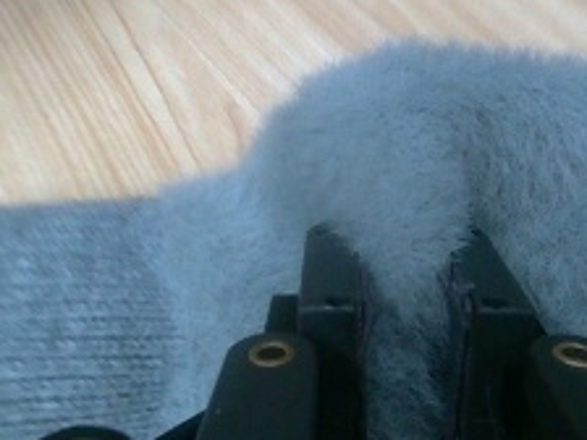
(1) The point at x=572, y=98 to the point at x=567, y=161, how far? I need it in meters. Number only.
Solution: 0.020
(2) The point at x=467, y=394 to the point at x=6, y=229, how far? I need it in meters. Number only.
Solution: 0.127
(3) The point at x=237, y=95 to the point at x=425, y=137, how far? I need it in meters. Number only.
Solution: 0.076
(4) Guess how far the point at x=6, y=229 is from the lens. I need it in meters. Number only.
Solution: 0.155
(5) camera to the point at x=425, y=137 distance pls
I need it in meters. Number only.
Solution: 0.113
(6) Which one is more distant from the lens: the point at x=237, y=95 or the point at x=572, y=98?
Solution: point at x=237, y=95
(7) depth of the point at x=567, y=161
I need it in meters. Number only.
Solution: 0.115
